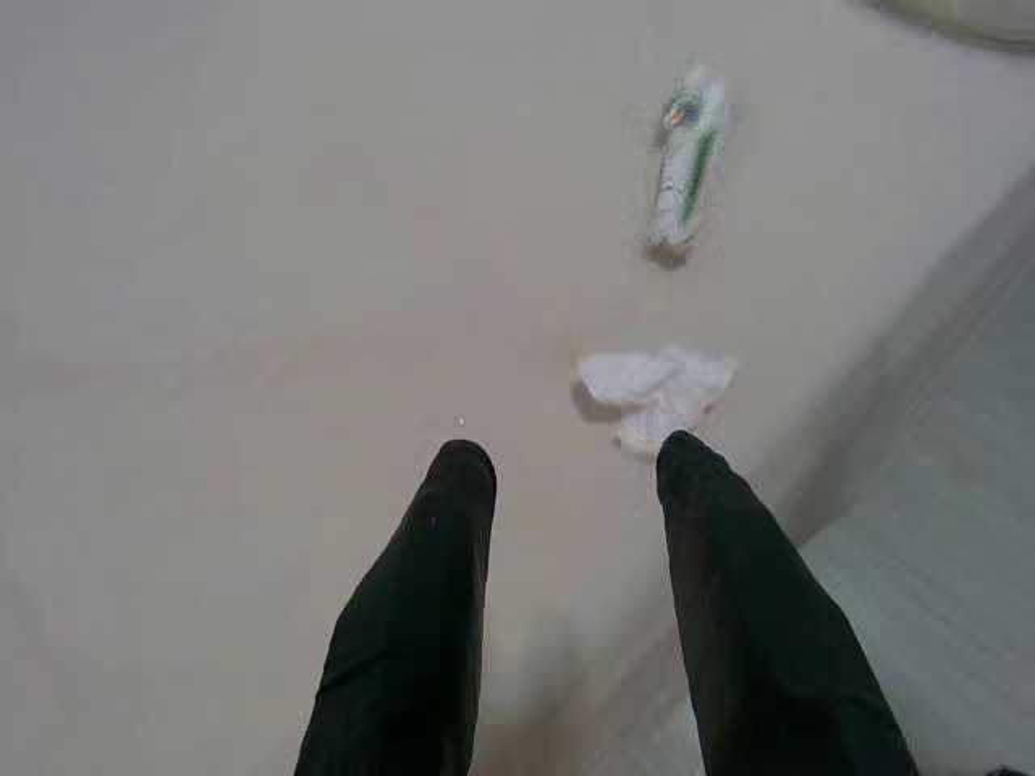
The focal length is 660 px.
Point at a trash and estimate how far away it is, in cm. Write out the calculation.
Pixel: (696, 113)
Endpoints: (665, 157), (712, 168)
Size in the image = sqrt((712 - 665)^2 + (168 - 157)^2) = 48 px
Real size ≈ 2.7 cm
Distance = focal length * real size / size in the image = 660 * 2.7 / 48 = 37.1 cm
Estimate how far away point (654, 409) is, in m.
0.31
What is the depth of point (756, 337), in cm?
32.5
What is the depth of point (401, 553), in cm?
7.3
